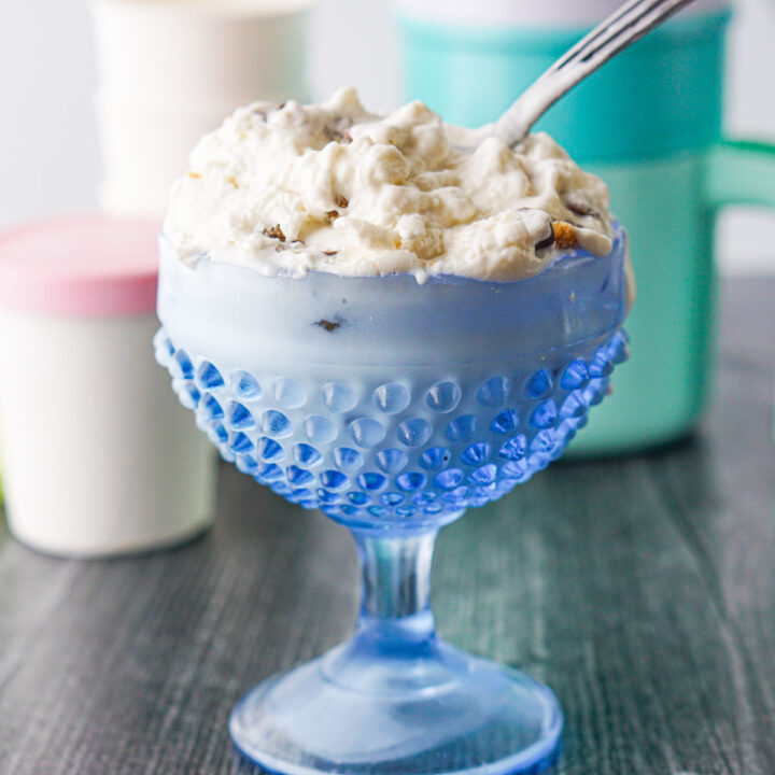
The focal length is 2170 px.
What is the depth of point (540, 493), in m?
0.62
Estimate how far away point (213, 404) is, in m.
0.46
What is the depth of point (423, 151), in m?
0.45
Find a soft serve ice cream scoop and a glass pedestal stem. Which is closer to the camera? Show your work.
Soft serve ice cream scoop: pixel (381, 196), depth: about 42.8 cm
Glass pedestal stem: pixel (395, 589), depth: about 49.1 cm
Compare the depths: 42.8 < 49.1
Closer: soft serve ice cream scoop
